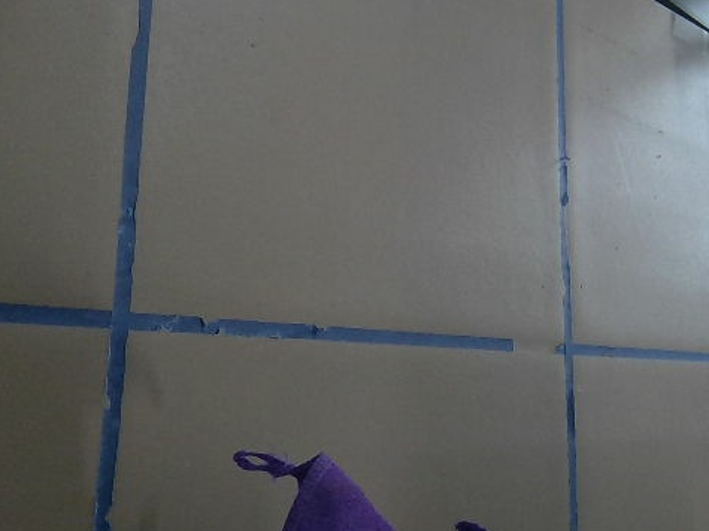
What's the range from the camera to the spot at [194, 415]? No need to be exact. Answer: Approximately 40 cm.
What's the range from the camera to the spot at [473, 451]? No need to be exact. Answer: Approximately 53 cm.
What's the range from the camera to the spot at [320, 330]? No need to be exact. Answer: Approximately 46 cm.
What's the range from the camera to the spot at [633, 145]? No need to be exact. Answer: Approximately 72 cm.
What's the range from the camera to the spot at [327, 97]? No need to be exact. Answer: Approximately 48 cm.
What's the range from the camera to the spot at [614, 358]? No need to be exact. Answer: Approximately 65 cm.
